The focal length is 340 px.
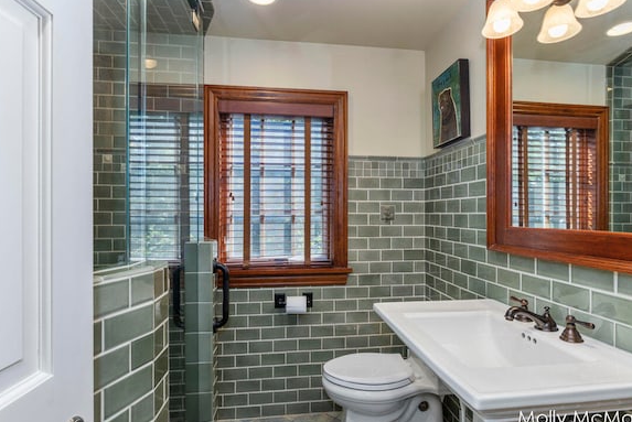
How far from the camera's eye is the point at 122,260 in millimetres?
998

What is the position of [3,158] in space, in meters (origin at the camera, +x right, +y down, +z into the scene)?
(-0.41, -0.07, 0.46)

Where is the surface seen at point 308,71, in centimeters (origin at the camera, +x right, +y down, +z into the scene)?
(-5, -97, 234)

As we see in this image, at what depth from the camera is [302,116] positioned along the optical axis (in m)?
2.36

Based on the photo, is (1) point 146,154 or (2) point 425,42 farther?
(2) point 425,42

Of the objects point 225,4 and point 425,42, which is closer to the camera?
point 225,4

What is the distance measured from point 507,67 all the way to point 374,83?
3.44 feet

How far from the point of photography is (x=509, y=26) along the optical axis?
1.34 m

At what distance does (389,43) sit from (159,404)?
2.38 metres

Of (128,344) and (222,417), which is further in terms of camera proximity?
(222,417)

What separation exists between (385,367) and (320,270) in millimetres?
742

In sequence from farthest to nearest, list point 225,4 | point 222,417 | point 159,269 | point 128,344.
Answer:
point 222,417 > point 225,4 > point 159,269 > point 128,344

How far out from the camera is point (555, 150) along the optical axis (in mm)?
1294

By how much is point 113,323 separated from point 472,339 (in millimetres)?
1273

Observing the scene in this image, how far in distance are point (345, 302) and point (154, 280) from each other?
1571 mm

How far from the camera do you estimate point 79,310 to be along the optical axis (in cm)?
60

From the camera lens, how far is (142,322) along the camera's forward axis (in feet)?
3.19

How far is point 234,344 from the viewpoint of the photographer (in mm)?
2295

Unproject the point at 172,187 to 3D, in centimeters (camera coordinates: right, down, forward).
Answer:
(-62, -10, 150)

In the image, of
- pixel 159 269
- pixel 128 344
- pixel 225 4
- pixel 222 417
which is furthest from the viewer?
pixel 222 417

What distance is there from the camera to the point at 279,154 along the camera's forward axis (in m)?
2.38

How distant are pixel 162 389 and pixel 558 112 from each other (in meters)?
1.71

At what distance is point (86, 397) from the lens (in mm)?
630
